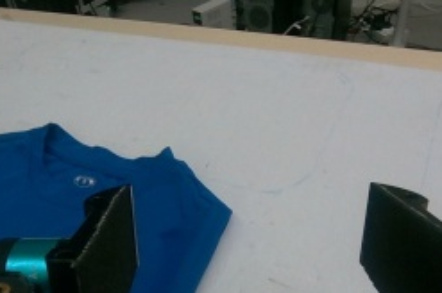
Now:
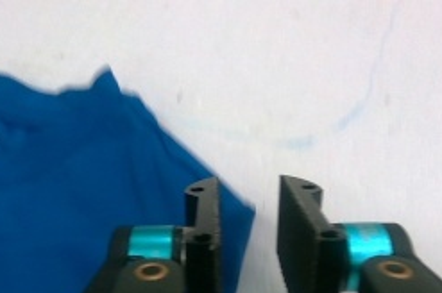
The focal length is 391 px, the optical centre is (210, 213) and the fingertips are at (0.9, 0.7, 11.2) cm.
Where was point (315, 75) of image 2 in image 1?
[286, 157]
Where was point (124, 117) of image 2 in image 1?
[176, 172]
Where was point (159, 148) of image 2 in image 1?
[196, 190]
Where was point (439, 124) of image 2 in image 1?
[351, 185]
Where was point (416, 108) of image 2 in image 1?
[340, 176]
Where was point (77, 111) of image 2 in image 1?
[147, 169]
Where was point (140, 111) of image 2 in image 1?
[186, 170]
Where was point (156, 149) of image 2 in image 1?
[194, 191]
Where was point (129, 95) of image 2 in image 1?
[180, 160]
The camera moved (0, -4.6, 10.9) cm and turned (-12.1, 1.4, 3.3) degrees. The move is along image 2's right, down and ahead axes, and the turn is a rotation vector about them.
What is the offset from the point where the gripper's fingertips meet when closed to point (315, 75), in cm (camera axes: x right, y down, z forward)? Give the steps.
Same point in image 1: (286, 157)
Lens distortion: small
With the camera's turn undone = (286, 157) rotated by (12.1, -1.4, -3.3) degrees = (274, 65)
Parallax in x = 274 - 315 = -41 px
Pixels from centre = 274 - 210 = 64 px
Depth = (focal length * move right - pixels from centre * move ahead) / parallax = (391 * 0 - 64 * 10.9) / (-41) = (0 - 697.6) / (-41) = -697.6 / (-41) = 17.0 cm
Right of the camera = (x - centre x) * depth / focal length = (315 - 210) * 17.0 / 391 = 4.6 cm
Down from the camera = (y - centre y) * depth / focal length = (75 - 213) * 17.0 / 391 = -6.0 cm
From the fingertips = (right, down, depth) - fingertips = (4.6, -6.0, 17.0) - (0.9, 0.7, 11.2) = (3.7, -6.7, 5.8) cm
Is that point where the fingertips would close? no
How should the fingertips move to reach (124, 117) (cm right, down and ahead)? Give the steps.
Same point in image 1: (176, 172)
Lens distortion: small
With the camera's turn undone = (176, 172) rotated by (12.1, -1.4, -3.3) degrees = (160, 88)
Parallax in x = 160 - 124 = 36 px
Pixels from centre = 160 - 210 = -50 px
Depth = (focal length * move right - pixels from centre * move ahead) / parallax = (391 * 0 - (-50) * 10.9) / 36 = (0 - (-545)) / 36 = 545 / 36 = 15.1 cm
Right of the camera = (x - centre x) * depth / focal length = (124 - 210) * 15.1 / 391 = -3.3 cm
Down from the camera = (y - centre y) * depth / focal length = (117 - 213) * 15.1 / 391 = -3.7 cm
From the fingertips = (right, down, depth) - fingertips = (-3.3, -3.7, 15.1) - (0.9, 0.7, 11.2) = (-4.2, -4.4, 3.9) cm
Is that point where the fingertips would close? no
